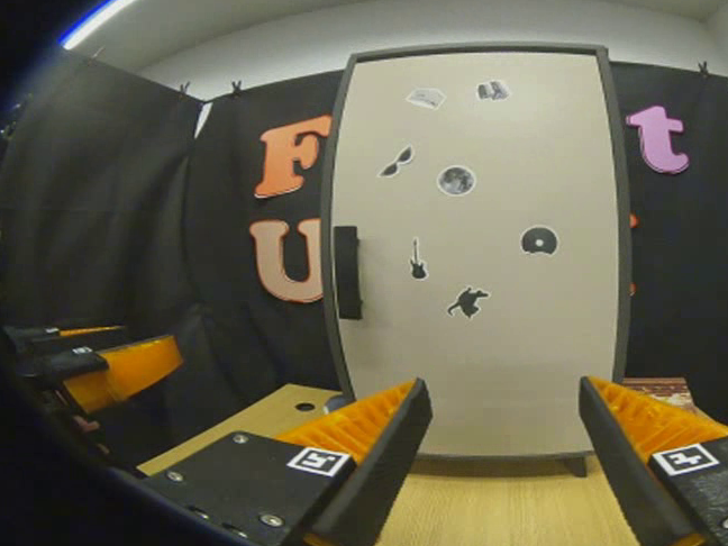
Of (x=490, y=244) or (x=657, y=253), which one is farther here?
(x=657, y=253)

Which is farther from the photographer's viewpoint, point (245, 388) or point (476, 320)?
point (245, 388)

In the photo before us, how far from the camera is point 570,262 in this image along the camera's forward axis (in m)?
0.336

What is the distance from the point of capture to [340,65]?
1.144 meters

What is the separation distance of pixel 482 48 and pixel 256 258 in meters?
0.890

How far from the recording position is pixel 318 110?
103.7cm

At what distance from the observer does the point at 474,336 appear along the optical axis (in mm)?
382

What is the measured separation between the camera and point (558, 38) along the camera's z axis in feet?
3.062

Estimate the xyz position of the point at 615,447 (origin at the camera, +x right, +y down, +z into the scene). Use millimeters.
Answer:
(67, 63, 75)

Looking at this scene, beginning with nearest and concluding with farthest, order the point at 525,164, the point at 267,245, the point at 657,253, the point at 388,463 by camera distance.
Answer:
the point at 388,463 → the point at 525,164 → the point at 657,253 → the point at 267,245

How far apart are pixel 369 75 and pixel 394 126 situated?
0.103 meters

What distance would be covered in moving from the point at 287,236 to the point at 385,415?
976mm

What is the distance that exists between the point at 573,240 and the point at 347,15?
4.790 ft

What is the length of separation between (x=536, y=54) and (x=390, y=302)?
0.404 meters

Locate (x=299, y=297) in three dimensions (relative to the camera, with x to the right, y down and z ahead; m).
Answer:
(-0.200, 0.082, 1.075)

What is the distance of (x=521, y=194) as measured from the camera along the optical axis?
13.80 inches

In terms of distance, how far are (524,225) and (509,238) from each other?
0.077ft

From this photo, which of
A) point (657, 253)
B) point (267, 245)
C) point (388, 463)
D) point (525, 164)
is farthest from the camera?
point (267, 245)

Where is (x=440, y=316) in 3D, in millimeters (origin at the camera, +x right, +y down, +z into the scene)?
(85, 56, 393)

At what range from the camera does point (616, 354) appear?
0.324 metres

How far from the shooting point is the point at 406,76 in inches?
15.71

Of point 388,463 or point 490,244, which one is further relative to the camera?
point 490,244

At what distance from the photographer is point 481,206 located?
1.205ft
